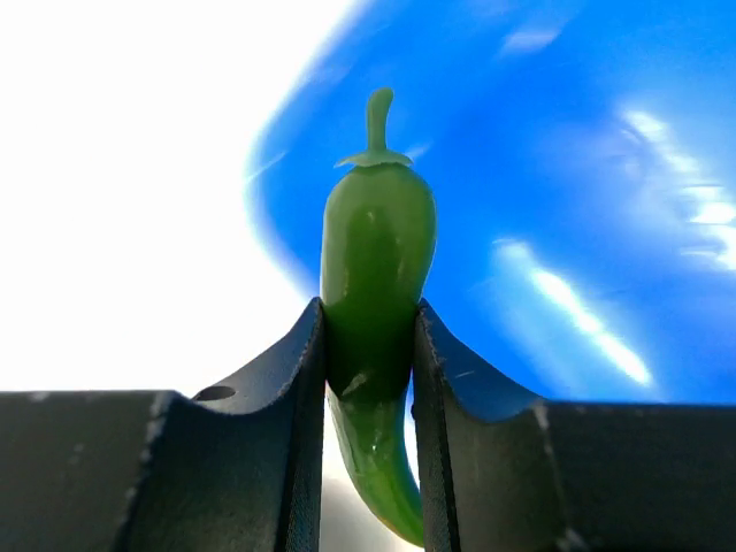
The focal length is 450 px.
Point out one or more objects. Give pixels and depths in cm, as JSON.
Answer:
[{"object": "long green pepper", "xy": [377, 259], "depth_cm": 13.0}]

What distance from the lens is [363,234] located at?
128 mm

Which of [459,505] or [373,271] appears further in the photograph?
[373,271]

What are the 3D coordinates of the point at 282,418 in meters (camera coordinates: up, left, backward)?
(-0.024, 0.013, -0.073)

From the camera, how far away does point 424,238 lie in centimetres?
13.3

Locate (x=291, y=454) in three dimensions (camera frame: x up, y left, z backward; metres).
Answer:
(-0.033, 0.013, -0.079)

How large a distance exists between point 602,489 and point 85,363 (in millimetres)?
532

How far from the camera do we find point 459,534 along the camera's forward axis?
0.228ft

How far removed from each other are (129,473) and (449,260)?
0.272m

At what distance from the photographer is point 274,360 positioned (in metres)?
0.098

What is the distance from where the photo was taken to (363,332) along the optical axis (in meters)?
0.136

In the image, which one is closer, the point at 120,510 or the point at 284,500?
the point at 120,510

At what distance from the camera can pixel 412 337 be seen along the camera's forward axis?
0.455 ft

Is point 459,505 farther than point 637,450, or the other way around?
point 459,505

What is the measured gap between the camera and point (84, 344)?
459 millimetres

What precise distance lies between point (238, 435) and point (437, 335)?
0.069 metres

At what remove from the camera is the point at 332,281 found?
5.36 inches
